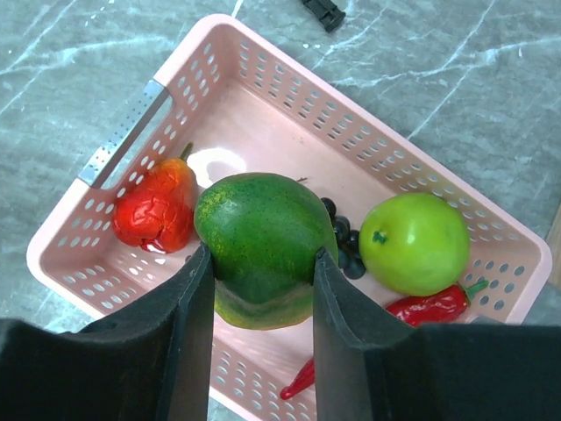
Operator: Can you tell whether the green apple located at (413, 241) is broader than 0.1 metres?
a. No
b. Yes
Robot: a.
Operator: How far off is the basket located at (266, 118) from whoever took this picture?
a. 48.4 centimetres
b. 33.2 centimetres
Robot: b.
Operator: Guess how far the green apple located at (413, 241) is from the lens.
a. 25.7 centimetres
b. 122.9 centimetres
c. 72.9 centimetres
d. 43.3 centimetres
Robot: a.
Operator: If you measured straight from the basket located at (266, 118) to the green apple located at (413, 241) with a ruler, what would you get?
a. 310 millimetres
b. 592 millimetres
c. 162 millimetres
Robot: c.
